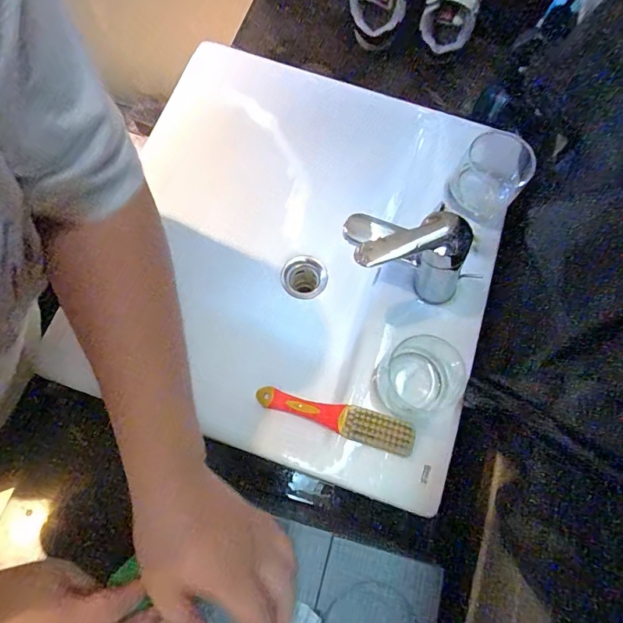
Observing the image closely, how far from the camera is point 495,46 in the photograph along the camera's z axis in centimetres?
64.5

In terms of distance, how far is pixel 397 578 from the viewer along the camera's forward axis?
390 mm

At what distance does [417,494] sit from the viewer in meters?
0.417

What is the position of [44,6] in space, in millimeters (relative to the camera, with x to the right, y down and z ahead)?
(-128, -147, 210)

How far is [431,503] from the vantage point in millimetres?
417

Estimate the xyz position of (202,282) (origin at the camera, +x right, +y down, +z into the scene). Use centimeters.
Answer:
(-13.3, -3.5, 53.0)

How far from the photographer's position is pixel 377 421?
423mm

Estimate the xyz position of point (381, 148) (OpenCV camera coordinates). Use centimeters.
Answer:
(8.7, -20.5, 54.6)

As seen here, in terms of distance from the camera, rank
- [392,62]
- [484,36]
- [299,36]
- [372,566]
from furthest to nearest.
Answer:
[299,36]
[392,62]
[484,36]
[372,566]

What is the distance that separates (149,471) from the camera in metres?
0.321

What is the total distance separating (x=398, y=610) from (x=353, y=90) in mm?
566

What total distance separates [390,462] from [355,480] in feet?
0.127

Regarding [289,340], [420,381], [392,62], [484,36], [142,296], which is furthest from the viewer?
[392,62]

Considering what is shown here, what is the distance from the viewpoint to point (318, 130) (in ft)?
1.812

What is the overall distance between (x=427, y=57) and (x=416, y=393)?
560 millimetres

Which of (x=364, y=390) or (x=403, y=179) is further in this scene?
(x=403, y=179)

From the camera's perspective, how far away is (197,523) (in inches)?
12.43

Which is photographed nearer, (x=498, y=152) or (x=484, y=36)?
(x=498, y=152)

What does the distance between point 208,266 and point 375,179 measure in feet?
0.786

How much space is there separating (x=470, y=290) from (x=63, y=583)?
460 millimetres

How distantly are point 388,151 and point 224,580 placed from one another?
1.586 feet

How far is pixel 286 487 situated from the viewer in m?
0.533

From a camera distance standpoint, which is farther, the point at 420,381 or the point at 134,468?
the point at 420,381
